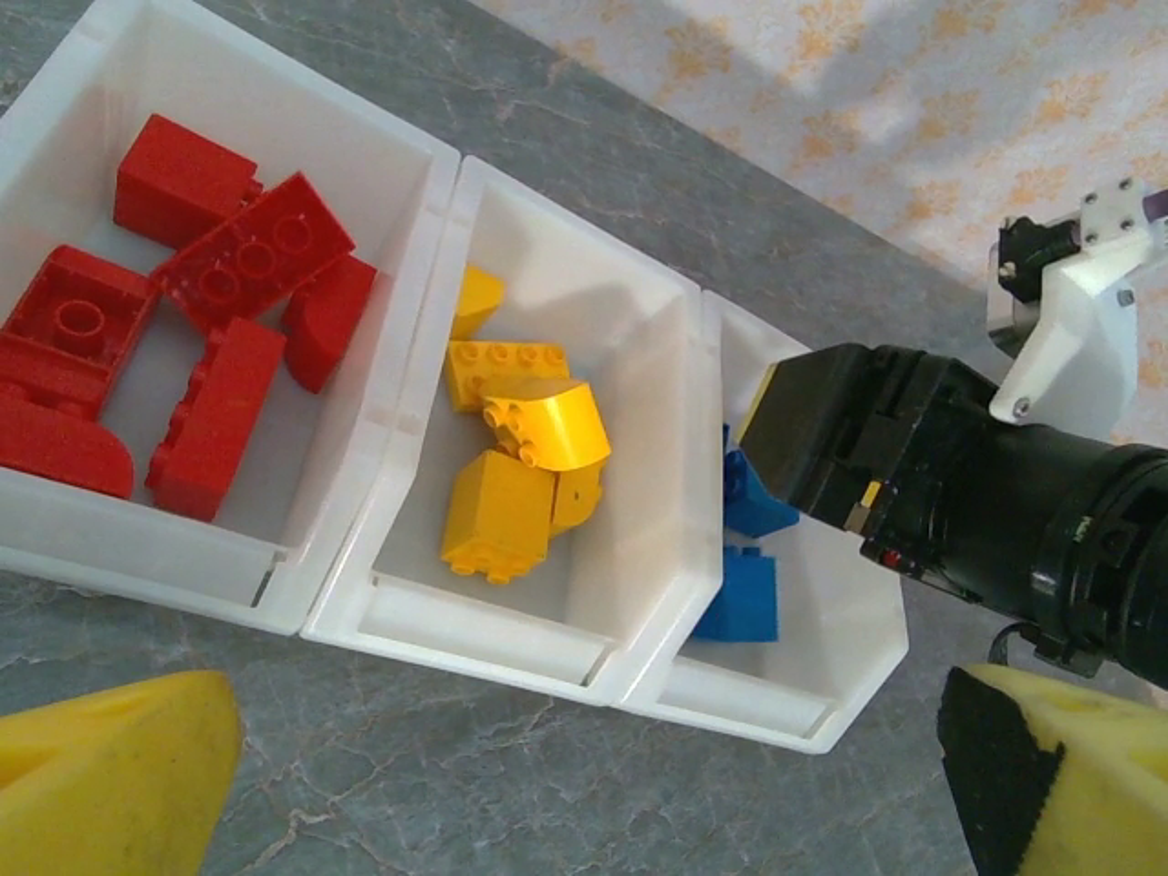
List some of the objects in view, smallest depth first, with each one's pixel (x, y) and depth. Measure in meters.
1. red toy brick: [57, 446]; 0.203 m
2. red toy brick: [194, 468]; 0.222 m
3. red toy brick: [77, 323]; 0.232 m
4. red toy brick: [176, 185]; 0.256 m
5. red toy brick: [287, 236]; 0.257 m
6. white plastic bin: [309, 466]; 0.258 m
7. red toy brick: [320, 320]; 0.266 m
8. yellow toy brick: [555, 424]; 0.276 m
9. yellow toy brick: [500, 508]; 0.277 m
10. white plastic bin: [619, 590]; 0.282 m
11. yellow toy brick: [577, 493]; 0.300 m
12. yellow toy brick: [480, 291]; 0.314 m
13. yellow toy brick: [469, 364]; 0.321 m
14. blue toy brick: [745, 608]; 0.327 m
15. white plastic bin: [844, 632]; 0.331 m

